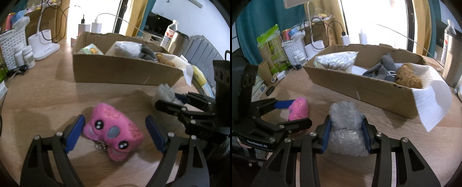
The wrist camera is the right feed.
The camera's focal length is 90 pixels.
<question>How far does the grey knitted toy at (384, 69) lie from the point of view of this shot?</question>
<answer>14.8 cm.</answer>
<question>The brown plush bear at (407, 77) — depth?</question>
<answer>11.3 cm.</answer>
<question>distance camera the open cardboard box at (361, 87)</question>
<answer>13.0 cm.</answer>
